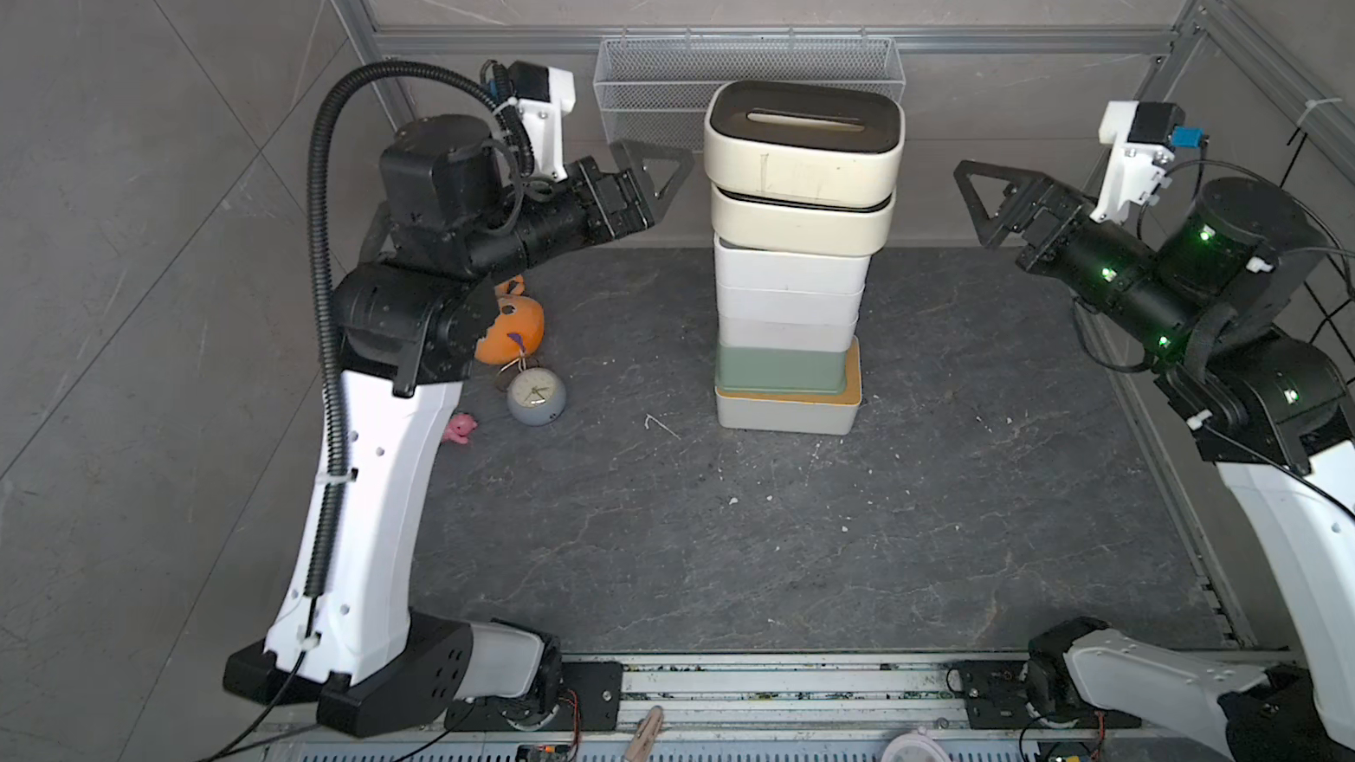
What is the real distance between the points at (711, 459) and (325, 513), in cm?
63.5
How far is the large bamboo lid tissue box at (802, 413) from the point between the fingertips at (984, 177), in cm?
50.8
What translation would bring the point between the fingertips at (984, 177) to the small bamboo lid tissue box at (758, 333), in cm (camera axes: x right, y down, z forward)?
-19.1, 15.1, 27.3
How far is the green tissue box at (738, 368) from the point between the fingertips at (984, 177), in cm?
44.4
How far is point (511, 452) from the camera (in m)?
0.958
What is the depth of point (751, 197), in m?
0.655
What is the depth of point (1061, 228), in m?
0.459
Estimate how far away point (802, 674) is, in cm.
77.8
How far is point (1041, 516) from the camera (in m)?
0.898
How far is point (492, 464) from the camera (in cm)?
94.8
